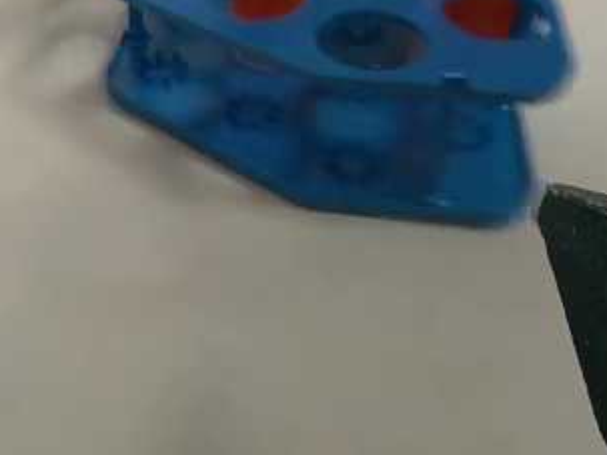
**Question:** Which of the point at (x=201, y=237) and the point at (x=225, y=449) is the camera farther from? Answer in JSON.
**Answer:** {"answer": "point at (x=201, y=237)"}

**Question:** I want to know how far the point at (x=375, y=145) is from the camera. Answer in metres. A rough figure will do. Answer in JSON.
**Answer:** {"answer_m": 0.23}

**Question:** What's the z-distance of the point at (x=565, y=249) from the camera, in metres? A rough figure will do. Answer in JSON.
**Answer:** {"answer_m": 0.10}

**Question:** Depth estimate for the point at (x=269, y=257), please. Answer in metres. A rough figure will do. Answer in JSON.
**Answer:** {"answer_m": 0.21}

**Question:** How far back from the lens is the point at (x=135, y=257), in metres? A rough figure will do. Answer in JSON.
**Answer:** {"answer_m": 0.20}

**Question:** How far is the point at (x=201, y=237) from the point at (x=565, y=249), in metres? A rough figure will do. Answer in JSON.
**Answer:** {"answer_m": 0.12}

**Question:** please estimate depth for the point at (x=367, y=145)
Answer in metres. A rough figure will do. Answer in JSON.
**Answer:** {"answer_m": 0.23}

